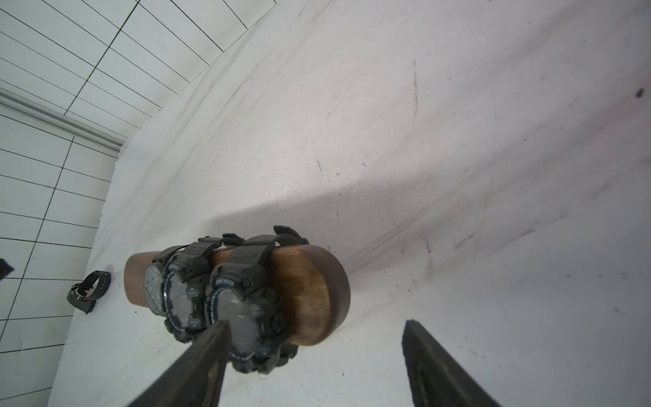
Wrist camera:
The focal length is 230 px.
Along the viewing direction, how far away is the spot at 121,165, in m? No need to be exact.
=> Close to 0.71 m.
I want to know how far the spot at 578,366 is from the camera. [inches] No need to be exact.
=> I'd estimate 4 in.
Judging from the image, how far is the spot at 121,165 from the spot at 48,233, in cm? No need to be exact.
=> About 23 cm apart.
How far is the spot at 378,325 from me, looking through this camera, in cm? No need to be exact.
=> Maybe 18 cm.
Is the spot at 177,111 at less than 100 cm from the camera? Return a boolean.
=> True
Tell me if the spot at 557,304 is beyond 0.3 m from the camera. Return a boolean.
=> False
